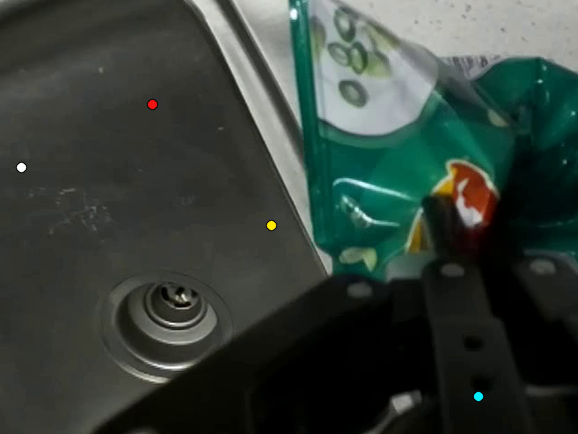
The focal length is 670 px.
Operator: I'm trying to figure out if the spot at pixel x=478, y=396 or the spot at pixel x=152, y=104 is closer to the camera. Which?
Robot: spot at pixel x=478, y=396
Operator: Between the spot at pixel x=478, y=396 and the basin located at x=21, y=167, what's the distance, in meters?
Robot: 0.489
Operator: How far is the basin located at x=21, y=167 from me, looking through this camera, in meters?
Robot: 0.515
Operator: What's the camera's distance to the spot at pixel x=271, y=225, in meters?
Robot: 0.532
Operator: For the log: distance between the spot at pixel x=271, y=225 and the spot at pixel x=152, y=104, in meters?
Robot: 0.131
